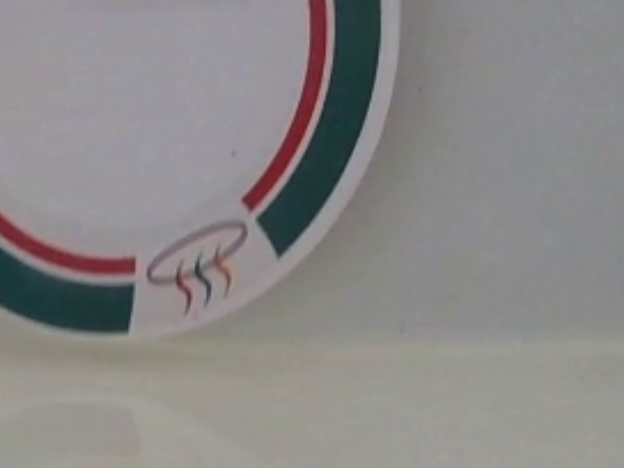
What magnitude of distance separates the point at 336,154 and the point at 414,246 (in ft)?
0.14

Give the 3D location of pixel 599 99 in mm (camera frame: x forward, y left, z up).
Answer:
(260, -79, 37)

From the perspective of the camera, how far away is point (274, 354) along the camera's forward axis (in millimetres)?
287

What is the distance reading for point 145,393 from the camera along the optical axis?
0.957ft

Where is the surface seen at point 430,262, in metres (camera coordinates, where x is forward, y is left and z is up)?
(0.273, -0.034, -0.008)

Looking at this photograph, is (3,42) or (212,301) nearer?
(212,301)

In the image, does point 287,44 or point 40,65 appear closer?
point 287,44

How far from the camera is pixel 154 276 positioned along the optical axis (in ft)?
0.88

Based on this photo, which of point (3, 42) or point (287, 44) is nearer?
point (287, 44)

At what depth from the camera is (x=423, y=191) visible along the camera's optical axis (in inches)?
10.74

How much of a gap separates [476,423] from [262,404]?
0.210 feet

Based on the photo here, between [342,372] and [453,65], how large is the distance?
0.322 ft

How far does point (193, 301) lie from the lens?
261 millimetres

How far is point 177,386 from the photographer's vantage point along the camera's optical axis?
29.1cm

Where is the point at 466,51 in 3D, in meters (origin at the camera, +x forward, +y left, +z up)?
(0.268, -0.044, 0.053)

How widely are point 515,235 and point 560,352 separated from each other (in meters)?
0.04

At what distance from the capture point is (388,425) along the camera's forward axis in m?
0.28

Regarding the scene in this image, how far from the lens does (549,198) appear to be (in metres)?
0.26

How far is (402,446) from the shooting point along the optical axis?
27.4cm

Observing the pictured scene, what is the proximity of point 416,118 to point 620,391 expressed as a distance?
0.312 ft

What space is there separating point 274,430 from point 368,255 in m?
0.06
